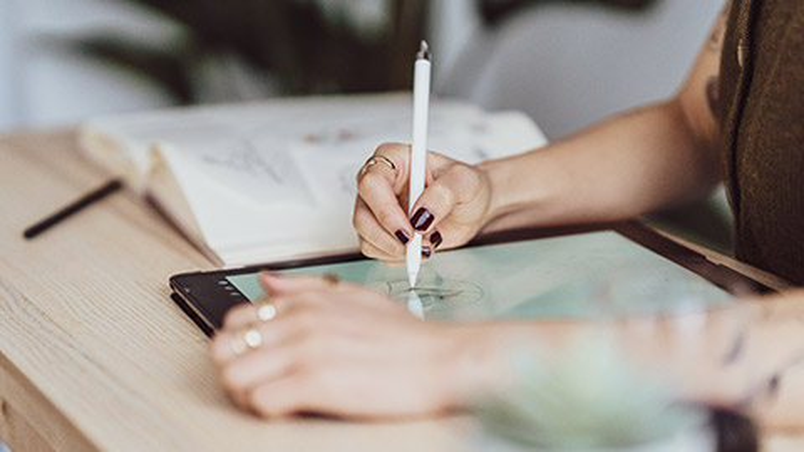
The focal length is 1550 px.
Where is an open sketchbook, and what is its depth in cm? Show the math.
Position in the image: (282, 164)
Endpoints: (91, 158), (543, 138)
Apparent size = √((543 − 91)² + (158 − 138)²) = 452 px
Actual size ≈ 35.0 cm
Distance from the camera = focal length × actual size ÷ apparent size = 1550 × 35.0 ÷ 452 = 120.0 cm
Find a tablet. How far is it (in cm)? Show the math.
Position in the image: (503, 278)
Endpoints: (176, 288), (764, 288)
Apparent size = 764 − 176 = 588 px
Actual size ≈ 37.2 cm
Distance from the camera = focal length × actual size ÷ apparent size = 1550 × 37.2 ÷ 588 = 98.1 cm
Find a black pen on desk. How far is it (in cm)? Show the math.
Position in the image: (72, 208)
Endpoints: (24, 236), (121, 181)
Apparent size = √((121 − 24)² + (236 − 181)²) = 112 px
Actual size ≈ 8.6 cm
Distance from the camera = focal length × actual size ÷ apparent size = 1550 × 8.6 ÷ 112 = 119.0 cm
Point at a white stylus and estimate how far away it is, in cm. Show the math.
Position in the image: (419, 153)
Endpoints: (412, 287), (422, 41)
Apparent size = √((422 − 412)² + (287 − 41)²) = 246 px
Actual size ≈ 15.2 cm
Distance from the camera = focal length × actual size ÷ apparent size = 1550 × 15.2 ÷ 246 = 95.8 cm
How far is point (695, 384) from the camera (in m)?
0.747
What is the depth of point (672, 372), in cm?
73.5
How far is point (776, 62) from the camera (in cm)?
98.1
